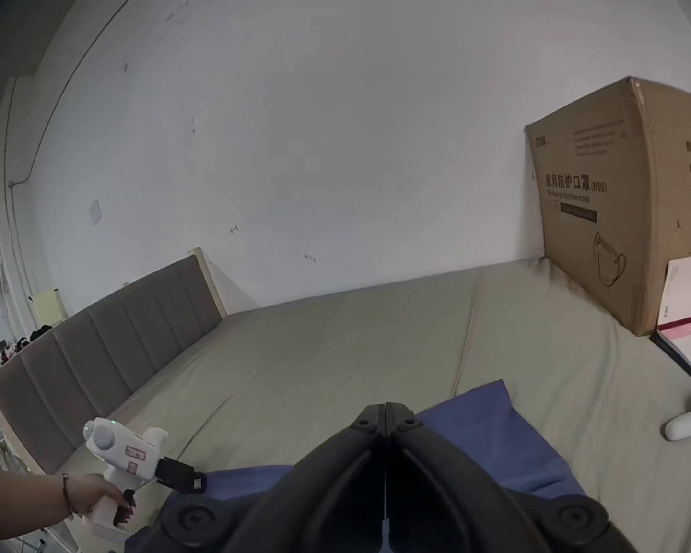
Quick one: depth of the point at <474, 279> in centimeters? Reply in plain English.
That's 84.0 centimetres.

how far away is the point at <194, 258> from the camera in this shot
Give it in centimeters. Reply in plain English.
I'd estimate 125.8 centimetres.

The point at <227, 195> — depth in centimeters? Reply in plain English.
Roughly 116.8 centimetres from the viewpoint.

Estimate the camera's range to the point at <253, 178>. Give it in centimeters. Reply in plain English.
Looks like 110.6 centimetres.

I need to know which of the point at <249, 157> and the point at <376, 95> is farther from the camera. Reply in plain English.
It's the point at <249, 157>.

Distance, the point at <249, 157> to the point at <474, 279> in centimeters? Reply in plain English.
~102.9 centimetres

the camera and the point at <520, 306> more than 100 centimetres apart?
No

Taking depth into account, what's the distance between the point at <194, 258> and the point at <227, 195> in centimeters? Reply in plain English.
Roughly 36.2 centimetres.

